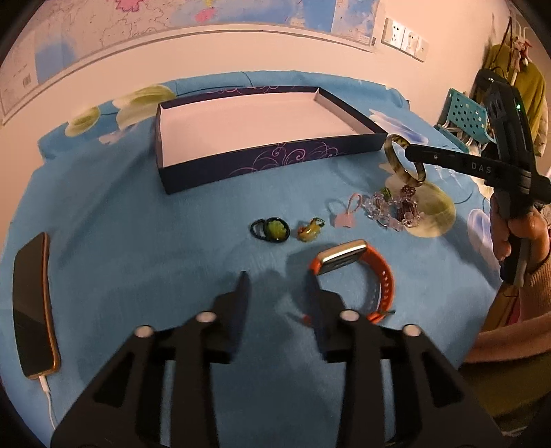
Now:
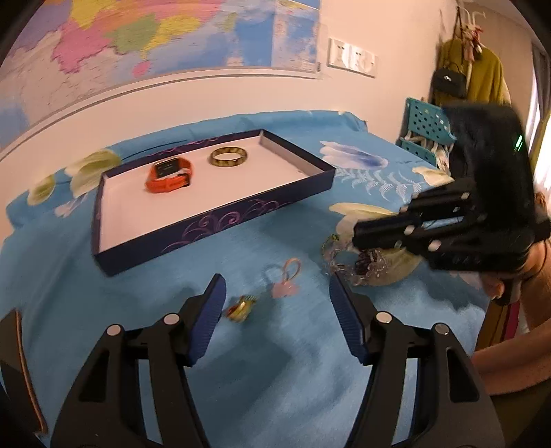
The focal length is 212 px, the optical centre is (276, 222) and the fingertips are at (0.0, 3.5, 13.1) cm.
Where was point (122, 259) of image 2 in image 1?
[186, 178]
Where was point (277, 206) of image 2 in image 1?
[336, 153]
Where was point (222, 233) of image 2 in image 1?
[287, 167]
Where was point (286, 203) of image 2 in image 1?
[343, 153]
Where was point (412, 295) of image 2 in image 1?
[444, 254]
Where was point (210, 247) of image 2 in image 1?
[276, 177]
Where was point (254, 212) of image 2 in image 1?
[318, 153]
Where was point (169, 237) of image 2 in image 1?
[239, 161]
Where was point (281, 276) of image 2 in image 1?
[344, 209]
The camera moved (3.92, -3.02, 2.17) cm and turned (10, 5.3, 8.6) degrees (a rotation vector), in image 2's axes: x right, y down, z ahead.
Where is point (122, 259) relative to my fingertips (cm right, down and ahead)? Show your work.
Same point in image 1: (186, 178)
Lens distortion: too large to triangulate
Estimated depth: about 15.1 cm
Right of the camera: about -13.8 cm
Down from the camera: about 3.3 cm
From the fingertips = (right, down, depth) - fingertips = (-13.8, 3.3, 15.1) - (0.0, 3.5, 13.1) = (-13.8, -0.2, 2.0) cm
Would closing now pinch that exact spot? no
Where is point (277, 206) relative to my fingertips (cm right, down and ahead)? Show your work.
Same point in image 1: (336, 153)
Lens distortion: too large to triangulate
Estimated depth: about 24.0 cm
Right of the camera = (x - centre x) * depth / focal length = (277 - 276) * 24.0 / 212 = 0.1 cm
Down from the camera = (y - centre y) * depth / focal length = (206 - 222) * 24.0 / 212 = -1.8 cm
From the fingertips = (right, down, depth) - fingertips = (0.1, -1.8, 24.0) - (0.0, 3.5, 13.1) = (0.1, -5.3, 10.9) cm
Would closing now pinch that exact spot? no
